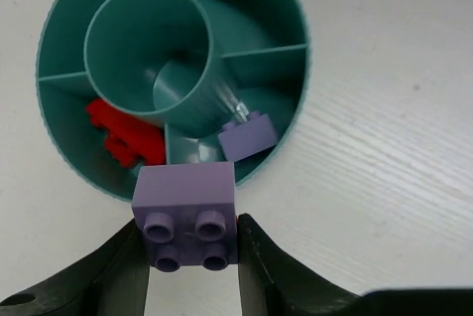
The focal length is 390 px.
<question>Can you tell how far the purple brick at (182, 204) is from the camera?</question>
<answer>I'd say 12.0 cm.</answer>
<question>Ignore everything else; how wide is the purple brick at (182, 204)?</question>
<answer>I'd estimate 3.2 cm.</answer>
<question>Give the 3D distance separating the purple brick at (182, 204) and the red lego at (132, 139).</question>
<answer>13.1 cm or so.</answer>
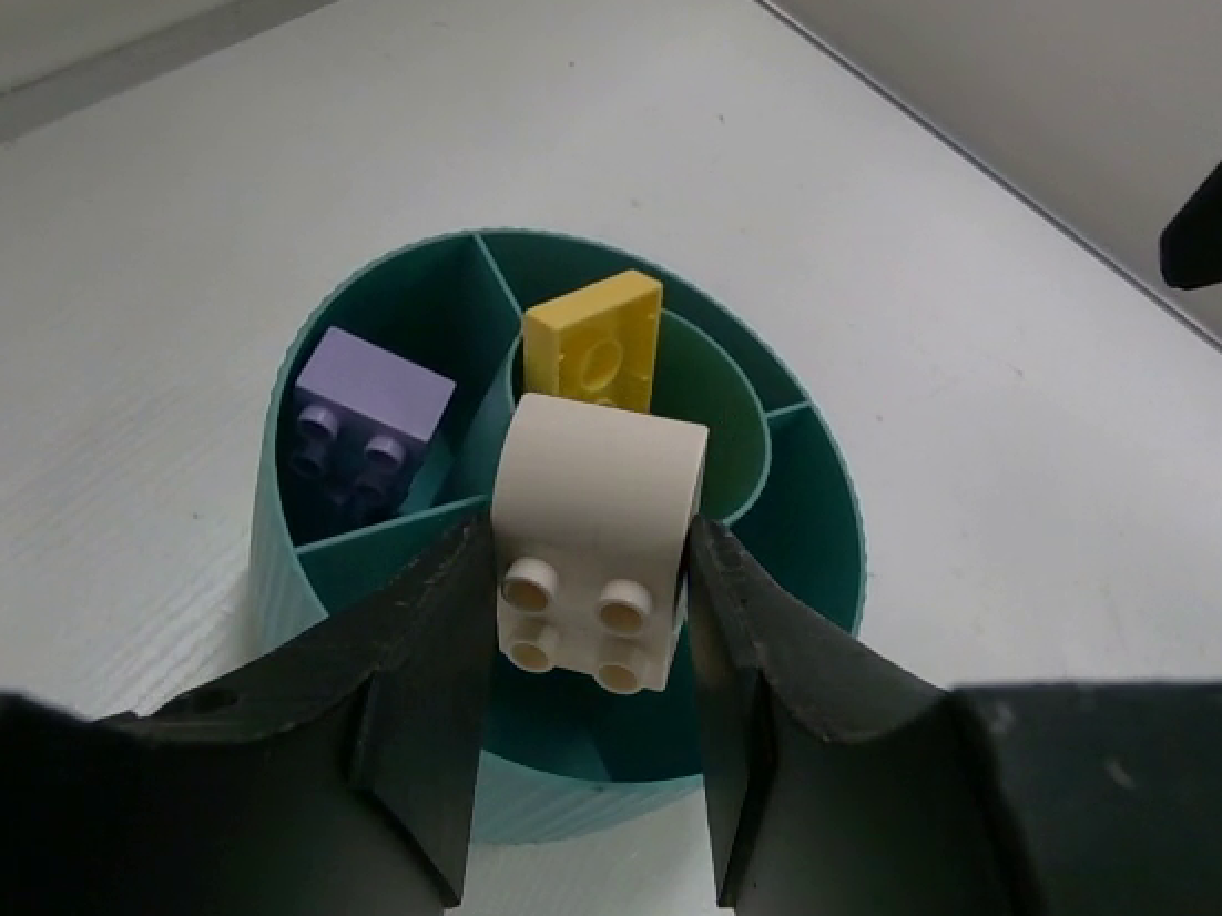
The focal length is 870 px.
<question>Can you tell how far the purple brick at (373, 406) is from the camera?</question>
<answer>I'd say 19.2 cm.</answer>
<question>Give the 3D distance separating the purple brick at (373, 406) and the long yellow lego at (588, 340).</question>
<answer>5.1 cm or so.</answer>
